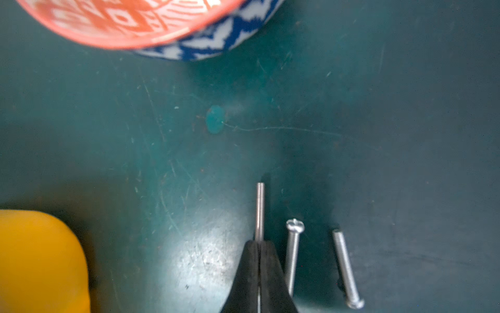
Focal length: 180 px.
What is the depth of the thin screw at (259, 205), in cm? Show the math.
True span ≈ 3.0 cm
Opposite edges: (258, 241), (261, 182)
Apparent span = √((261 − 258)² + (241 − 182)²) = 59 px
Distance = focal length × true span / apparent span = 180 × 3.0 / 59 = 9.2 cm
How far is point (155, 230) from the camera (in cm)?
11.0
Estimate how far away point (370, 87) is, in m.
0.090
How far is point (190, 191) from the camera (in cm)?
10.6
